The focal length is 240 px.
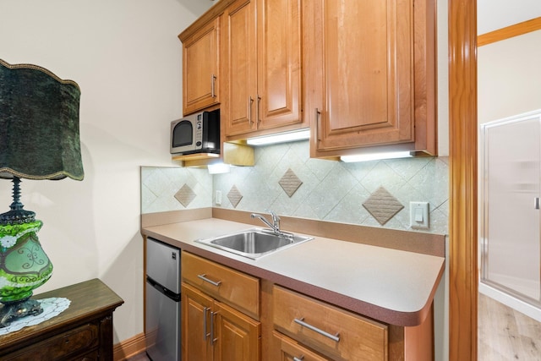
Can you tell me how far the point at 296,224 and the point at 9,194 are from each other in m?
1.64

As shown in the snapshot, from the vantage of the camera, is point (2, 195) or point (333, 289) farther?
point (2, 195)

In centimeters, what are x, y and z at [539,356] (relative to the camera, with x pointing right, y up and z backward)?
(190, -124, -173)

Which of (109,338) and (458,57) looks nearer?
(458,57)

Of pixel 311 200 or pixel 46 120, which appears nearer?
pixel 46 120

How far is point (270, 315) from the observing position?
99 cm

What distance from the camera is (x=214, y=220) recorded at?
2.13 metres

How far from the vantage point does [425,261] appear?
105cm

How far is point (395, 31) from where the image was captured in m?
0.95

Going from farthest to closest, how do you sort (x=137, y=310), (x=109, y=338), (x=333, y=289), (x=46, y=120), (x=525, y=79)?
(x=525, y=79) → (x=137, y=310) → (x=109, y=338) → (x=46, y=120) → (x=333, y=289)

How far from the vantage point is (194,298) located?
134 cm

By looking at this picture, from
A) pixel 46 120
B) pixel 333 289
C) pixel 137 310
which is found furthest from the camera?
pixel 137 310

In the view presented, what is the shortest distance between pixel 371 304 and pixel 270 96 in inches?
43.7

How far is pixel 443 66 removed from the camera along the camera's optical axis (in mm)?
1065

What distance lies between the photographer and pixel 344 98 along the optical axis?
1085 millimetres

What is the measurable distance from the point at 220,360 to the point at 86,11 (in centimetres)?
226

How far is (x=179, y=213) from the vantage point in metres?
2.03

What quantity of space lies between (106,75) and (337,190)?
5.71 feet

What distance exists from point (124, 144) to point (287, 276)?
1552 millimetres

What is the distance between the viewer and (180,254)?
145cm

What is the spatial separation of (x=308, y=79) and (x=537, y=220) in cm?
258

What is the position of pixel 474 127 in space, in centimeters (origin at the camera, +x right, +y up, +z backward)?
(85, 22, -102)

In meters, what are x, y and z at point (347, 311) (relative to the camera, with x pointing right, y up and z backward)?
(0.24, -0.41, -0.77)
